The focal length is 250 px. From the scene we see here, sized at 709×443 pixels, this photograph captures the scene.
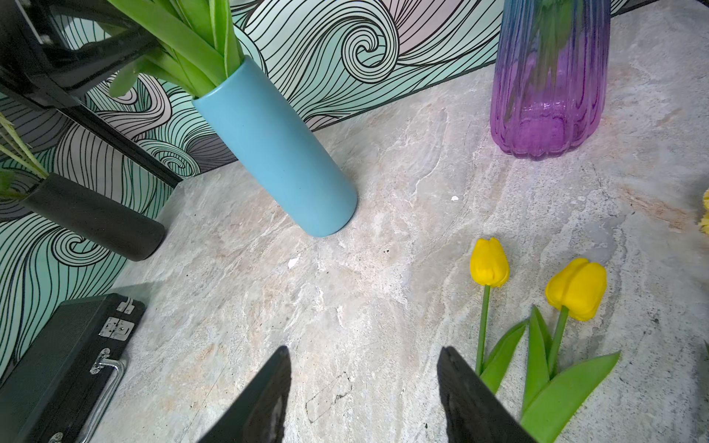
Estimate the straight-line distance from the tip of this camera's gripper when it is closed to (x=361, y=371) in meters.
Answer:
0.193

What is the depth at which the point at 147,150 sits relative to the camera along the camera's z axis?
74.6 cm

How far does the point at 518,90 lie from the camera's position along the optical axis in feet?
0.849

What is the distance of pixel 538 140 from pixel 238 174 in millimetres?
627

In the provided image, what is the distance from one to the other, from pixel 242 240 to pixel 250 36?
0.369 metres

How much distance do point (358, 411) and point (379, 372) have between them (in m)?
0.038

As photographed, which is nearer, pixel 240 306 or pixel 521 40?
pixel 521 40

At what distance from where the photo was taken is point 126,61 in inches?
7.58

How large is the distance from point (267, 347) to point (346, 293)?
126 millimetres

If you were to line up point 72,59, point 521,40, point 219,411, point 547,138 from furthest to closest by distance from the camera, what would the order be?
point 219,411
point 547,138
point 521,40
point 72,59

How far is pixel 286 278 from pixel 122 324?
0.337 metres

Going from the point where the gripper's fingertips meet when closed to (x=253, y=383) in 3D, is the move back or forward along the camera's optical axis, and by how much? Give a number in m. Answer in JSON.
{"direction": "back", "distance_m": 0.021}

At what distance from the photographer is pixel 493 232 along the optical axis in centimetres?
28.0

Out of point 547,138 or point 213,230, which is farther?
point 213,230

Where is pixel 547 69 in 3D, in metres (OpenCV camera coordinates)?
(0.172, -0.129, 0.228)

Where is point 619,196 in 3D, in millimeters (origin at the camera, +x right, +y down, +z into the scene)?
(255, -21, 244)

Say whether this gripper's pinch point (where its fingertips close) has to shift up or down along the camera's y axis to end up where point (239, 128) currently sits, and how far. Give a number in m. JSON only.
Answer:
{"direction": "up", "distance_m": 0.136}

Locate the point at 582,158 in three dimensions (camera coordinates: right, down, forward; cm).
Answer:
(25.0, -6.4, 28.1)

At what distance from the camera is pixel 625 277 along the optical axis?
0.687 feet

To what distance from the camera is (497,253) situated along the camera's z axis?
23.9cm

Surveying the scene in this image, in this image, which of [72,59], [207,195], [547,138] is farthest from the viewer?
[207,195]

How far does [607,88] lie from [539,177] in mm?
153

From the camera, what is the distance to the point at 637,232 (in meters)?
0.223

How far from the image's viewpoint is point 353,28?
17.86 inches

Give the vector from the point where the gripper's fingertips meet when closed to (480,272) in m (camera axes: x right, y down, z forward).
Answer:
(0.113, -0.003, 0.141)

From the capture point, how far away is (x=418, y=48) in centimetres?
46.7

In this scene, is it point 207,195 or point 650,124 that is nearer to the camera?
point 650,124
